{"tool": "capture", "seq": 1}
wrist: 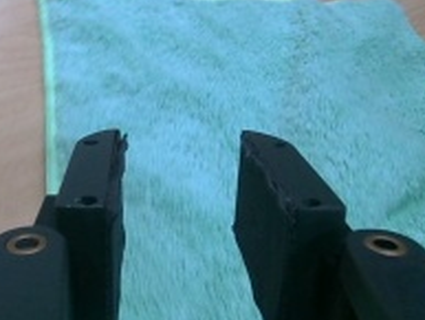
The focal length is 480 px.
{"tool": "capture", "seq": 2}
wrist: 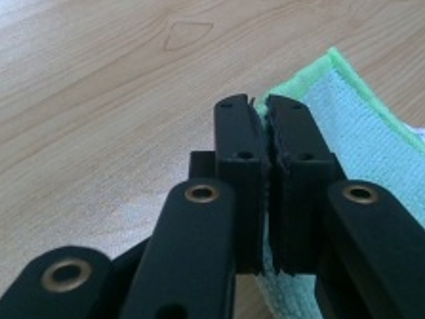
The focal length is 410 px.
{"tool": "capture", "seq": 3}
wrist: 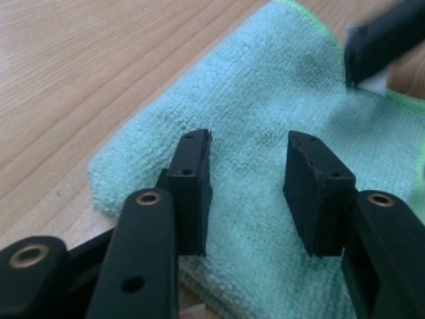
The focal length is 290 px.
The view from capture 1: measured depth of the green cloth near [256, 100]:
24.6 cm.
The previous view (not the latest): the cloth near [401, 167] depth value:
17.3 cm.
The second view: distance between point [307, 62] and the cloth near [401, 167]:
6.8 cm.
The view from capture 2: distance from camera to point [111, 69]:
18.1 cm.
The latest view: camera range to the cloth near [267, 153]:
11.1 cm.
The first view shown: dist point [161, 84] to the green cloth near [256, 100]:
4.9 cm.
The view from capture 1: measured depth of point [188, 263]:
17.8 cm.
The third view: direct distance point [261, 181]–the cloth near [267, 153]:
1.2 cm.
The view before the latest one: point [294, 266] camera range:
8.8 cm.
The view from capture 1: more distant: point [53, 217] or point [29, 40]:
Point [29, 40].
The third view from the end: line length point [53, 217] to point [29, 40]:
17.2 cm.
